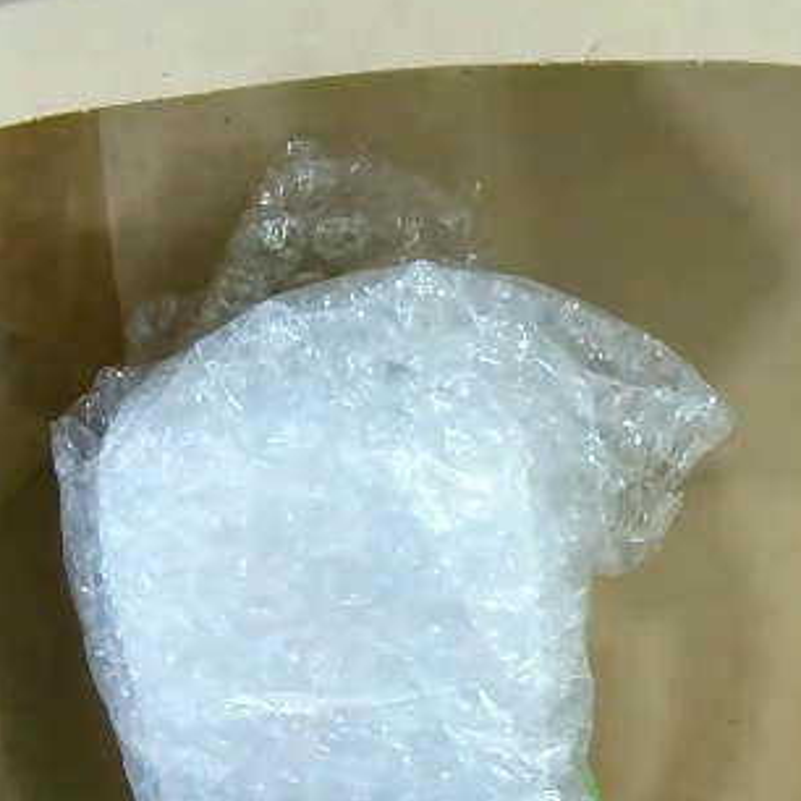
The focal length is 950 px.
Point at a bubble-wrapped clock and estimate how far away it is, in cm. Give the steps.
Location: (344, 692)
Edges: (79, 603), (588, 756)
Size in the image = √((588 − 79)² + (756 − 603)²) = 531 px
Actual size ≈ 5.8 cm
Distance from the camera = focal length × actual size ÷ size in the image = 950 × 5.8 ÷ 531 = 10.4 cm
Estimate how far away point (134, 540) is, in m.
0.093
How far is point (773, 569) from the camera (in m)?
0.193
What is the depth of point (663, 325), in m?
0.175
